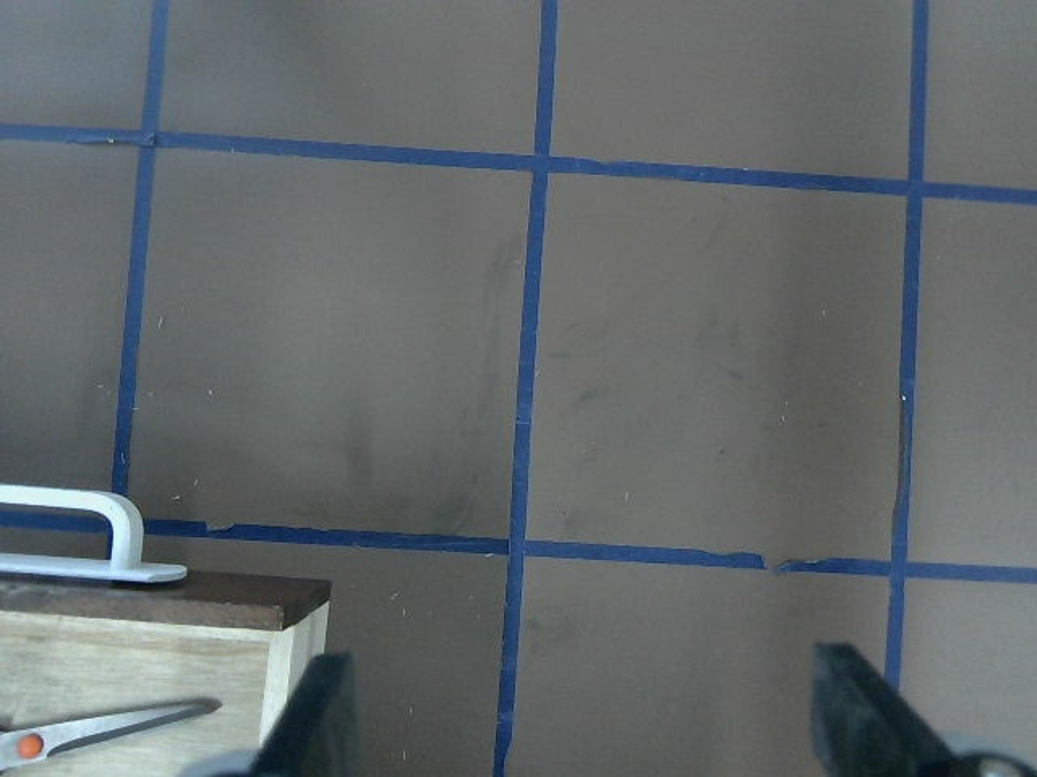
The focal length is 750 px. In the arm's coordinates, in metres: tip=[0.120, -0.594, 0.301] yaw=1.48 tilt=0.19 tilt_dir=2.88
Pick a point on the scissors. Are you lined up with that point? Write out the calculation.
Scissors: pixel (26, 745)
Spot straight below the gripper: (531, 524)
Gap right in the image ≈ -0.230 m
Gap up in the image ≈ -0.079 m
Image right, in the arm's axes = (cos(yaw), sin(yaw)) = (cos(1.48), sin(1.48)) = (0.091, 0.996)
Image up, in the arm's axes = (-sin(yaw), cos(yaw)) = (-0.996, 0.091)
Move = gap right × image right + gap up × image up = -0.230 × (0.091, 0.996) + (-0.079) × (-0.996, 0.091) = (0.058, -0.236) m
New position = tip + move = (0.120, -0.594) + (0.058, -0.236) = (0.178, -0.830) m
Distance to move = √(0.058² + (-0.236)²) = 0.243 m
Lined up (within 0.02 m)? 0.243 ≥ 0.02, so no
